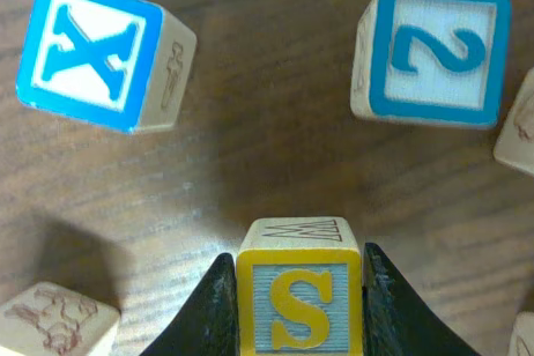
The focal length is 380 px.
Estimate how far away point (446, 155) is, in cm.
11.6
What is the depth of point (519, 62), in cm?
11.3
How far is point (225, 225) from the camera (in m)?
0.12
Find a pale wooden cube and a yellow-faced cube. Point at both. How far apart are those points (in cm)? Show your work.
Pale wooden cube: at (52, 323), depth: about 10.5 cm
Yellow-faced cube: at (298, 262), depth: about 8.3 cm
Gap in the image plane: about 7.3 cm
Depth gap = 10.5 - 8.3 = 2.2 cm
Distance = sqrt(gap in the image plane^2 + depth gap^2) = sqrt(7.3^2 + 2.2^2) = 7.6 cm
